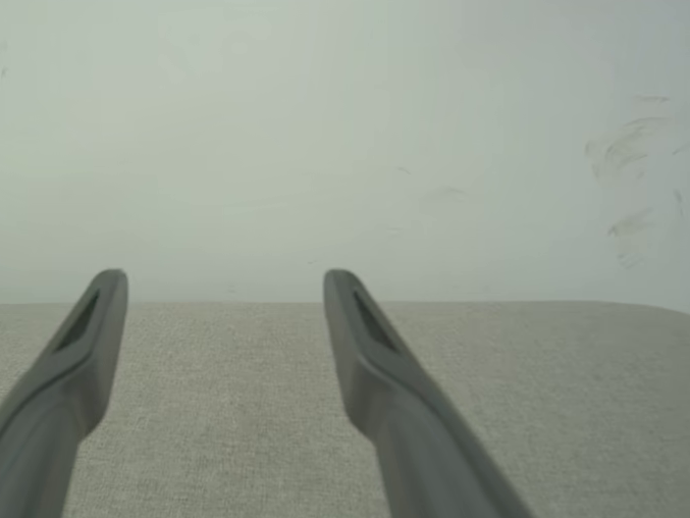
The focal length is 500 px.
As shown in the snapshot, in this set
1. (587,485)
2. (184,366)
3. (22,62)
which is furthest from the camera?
(22,62)

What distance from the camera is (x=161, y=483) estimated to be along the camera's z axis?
269 mm

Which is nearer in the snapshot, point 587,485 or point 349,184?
point 587,485

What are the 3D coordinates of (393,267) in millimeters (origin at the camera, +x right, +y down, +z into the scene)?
(60, 11, 673)

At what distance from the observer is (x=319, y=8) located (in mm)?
556

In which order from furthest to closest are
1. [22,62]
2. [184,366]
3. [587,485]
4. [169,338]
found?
1. [22,62]
2. [169,338]
3. [184,366]
4. [587,485]

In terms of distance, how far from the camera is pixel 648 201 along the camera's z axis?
663 millimetres

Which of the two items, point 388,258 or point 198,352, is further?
point 388,258

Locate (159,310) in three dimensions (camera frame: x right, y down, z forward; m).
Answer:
(-0.187, 0.053, 0.484)

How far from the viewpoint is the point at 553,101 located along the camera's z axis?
61.2 centimetres

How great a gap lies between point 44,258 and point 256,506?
0.543 m

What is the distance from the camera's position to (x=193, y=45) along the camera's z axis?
55.6 centimetres

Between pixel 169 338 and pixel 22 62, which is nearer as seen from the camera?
pixel 169 338

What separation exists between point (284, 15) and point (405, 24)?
132mm

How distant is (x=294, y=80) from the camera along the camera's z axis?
580 millimetres

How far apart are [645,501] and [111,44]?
62.8 cm

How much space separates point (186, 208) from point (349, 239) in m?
0.214

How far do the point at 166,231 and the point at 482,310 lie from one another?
0.389m

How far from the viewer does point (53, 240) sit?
0.625 meters

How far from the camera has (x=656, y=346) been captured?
1.500 ft

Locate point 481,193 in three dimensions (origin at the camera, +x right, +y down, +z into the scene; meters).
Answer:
(0.157, -0.079, 0.646)

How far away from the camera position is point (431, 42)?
0.579m

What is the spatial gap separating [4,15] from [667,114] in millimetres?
772
